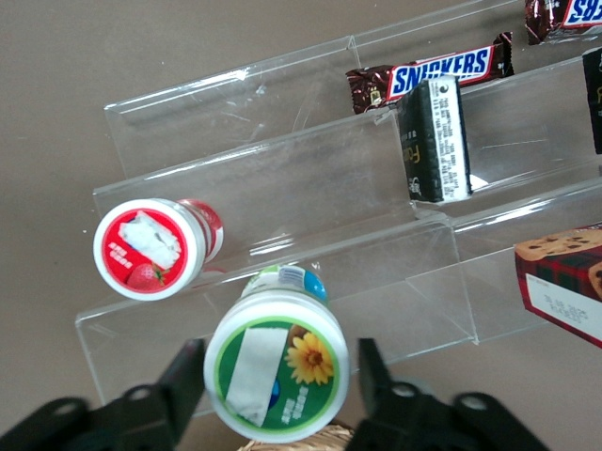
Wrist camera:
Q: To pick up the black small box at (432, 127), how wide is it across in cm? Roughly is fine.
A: Something like 4 centimetres.
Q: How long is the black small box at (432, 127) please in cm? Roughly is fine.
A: Approximately 7 centimetres.
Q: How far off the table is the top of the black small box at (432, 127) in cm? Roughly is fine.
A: Its top is 14 centimetres up.
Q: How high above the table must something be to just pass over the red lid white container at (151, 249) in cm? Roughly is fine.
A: Its top is 17 centimetres up.
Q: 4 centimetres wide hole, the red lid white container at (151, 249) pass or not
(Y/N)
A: N
